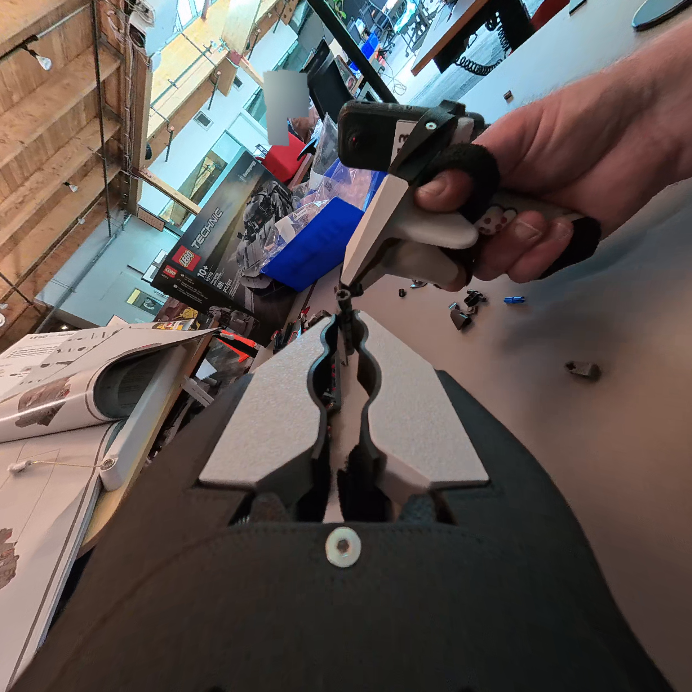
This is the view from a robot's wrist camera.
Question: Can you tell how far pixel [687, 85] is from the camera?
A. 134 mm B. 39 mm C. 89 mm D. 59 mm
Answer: A

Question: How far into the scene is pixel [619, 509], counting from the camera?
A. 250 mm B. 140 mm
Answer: B

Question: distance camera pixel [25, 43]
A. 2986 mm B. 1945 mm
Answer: A

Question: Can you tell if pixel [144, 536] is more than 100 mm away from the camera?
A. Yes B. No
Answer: B

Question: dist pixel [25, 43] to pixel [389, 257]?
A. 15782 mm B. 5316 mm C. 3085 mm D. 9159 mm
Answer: B

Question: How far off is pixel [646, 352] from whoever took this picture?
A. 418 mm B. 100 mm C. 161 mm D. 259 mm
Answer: C

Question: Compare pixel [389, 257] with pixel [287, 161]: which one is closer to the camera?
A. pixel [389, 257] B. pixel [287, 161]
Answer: A

